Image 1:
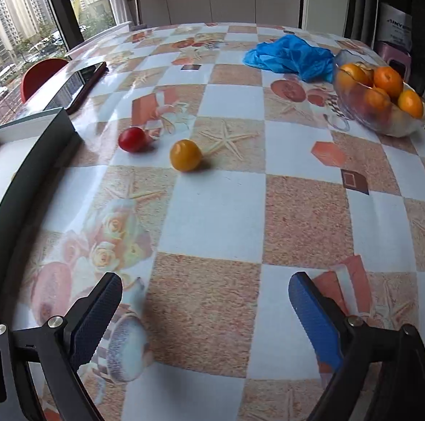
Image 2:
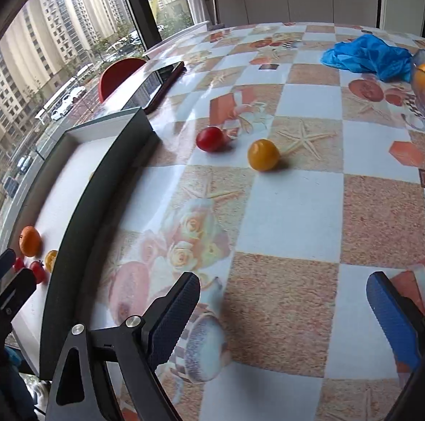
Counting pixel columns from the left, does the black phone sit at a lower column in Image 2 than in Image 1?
No
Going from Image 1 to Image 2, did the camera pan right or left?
Left
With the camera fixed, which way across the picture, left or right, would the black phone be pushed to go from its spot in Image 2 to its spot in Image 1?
Left
